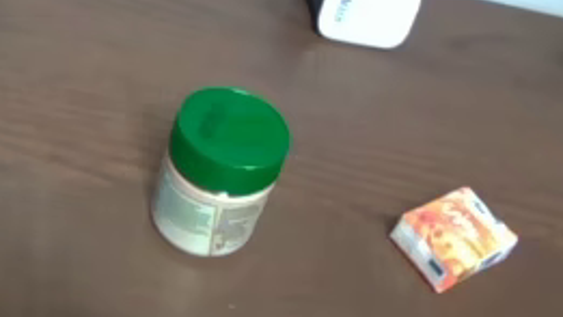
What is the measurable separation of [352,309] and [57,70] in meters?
0.26

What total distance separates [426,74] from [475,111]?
0.180 feet

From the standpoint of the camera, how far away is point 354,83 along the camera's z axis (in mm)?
596

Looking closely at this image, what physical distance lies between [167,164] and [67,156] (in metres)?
0.09

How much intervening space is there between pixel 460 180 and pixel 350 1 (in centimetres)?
17.7

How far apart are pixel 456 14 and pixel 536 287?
33.6 cm

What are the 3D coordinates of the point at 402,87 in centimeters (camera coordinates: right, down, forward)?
(10.3, -6.1, 61.5)

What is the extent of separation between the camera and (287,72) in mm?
578

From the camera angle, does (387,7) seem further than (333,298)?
Yes

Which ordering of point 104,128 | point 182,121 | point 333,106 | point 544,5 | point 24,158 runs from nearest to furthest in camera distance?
point 182,121
point 24,158
point 104,128
point 333,106
point 544,5

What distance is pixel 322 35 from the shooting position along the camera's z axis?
630mm

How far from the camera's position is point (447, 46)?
0.69m

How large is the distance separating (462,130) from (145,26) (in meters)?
0.28

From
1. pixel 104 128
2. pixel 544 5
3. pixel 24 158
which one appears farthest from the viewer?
pixel 544 5

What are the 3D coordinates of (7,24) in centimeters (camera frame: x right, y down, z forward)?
(-20.4, -10.0, 50.9)

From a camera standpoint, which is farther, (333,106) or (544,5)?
(544,5)

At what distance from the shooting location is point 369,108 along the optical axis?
1.898 feet

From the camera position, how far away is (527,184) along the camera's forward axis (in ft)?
1.90

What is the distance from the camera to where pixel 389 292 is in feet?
1.49

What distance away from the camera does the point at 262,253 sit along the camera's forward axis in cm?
44.1

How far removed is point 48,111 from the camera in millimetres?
463

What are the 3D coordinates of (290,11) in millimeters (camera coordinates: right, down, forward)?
(7, -133, 641)
